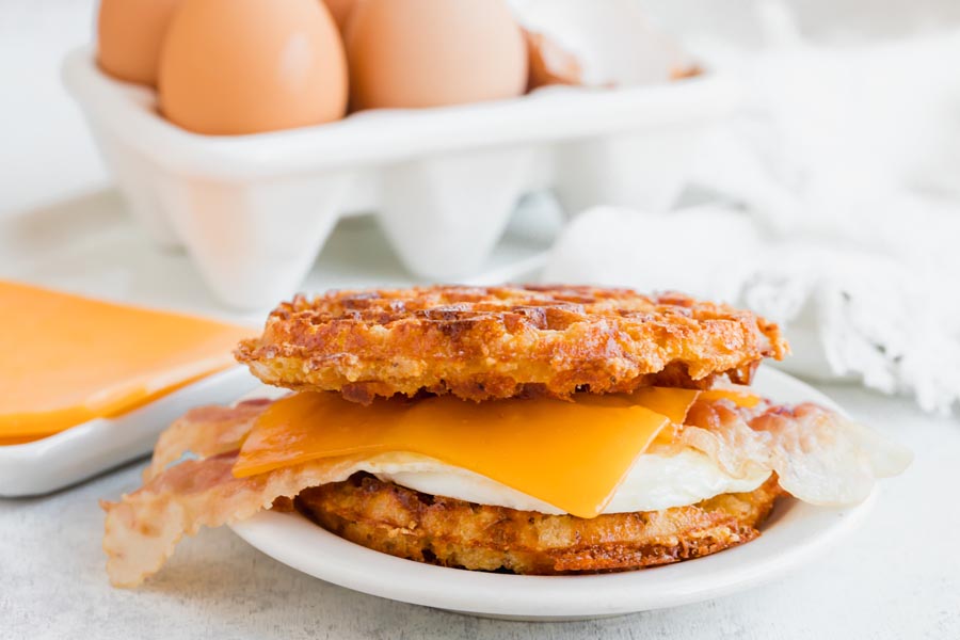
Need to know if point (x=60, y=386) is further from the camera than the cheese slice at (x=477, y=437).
yes

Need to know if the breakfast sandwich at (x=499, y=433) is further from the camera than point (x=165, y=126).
no

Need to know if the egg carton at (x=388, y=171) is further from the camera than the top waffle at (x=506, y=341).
yes

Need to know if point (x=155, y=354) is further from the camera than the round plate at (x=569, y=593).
yes

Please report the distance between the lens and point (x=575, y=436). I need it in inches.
12.9

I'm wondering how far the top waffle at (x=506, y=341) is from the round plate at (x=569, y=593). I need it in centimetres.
4.6

